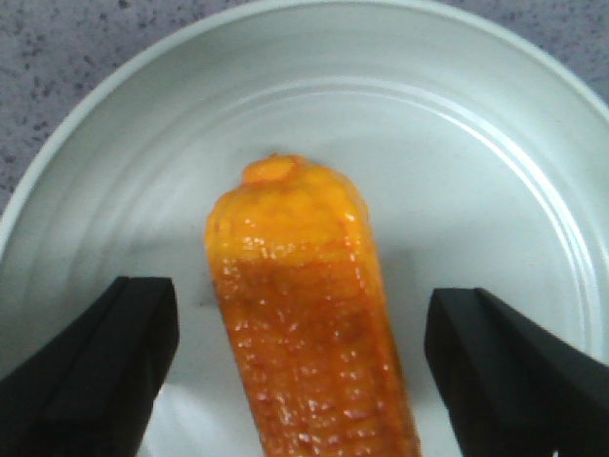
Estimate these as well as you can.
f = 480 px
1. Give me the depth of the spot at x=466, y=64. Answer in cm. Reply in plain English.
That's 14.4cm.
2. What's the distance from my viewpoint to the spot at x=477, y=417 (cm)? Reply in plain English.
8.4cm from the camera.
3. Compared to the spot at x=101, y=393, how much farther from the lens is the spot at x=402, y=267 (cm)? Reply in plain English.
The gap is 7.8cm.
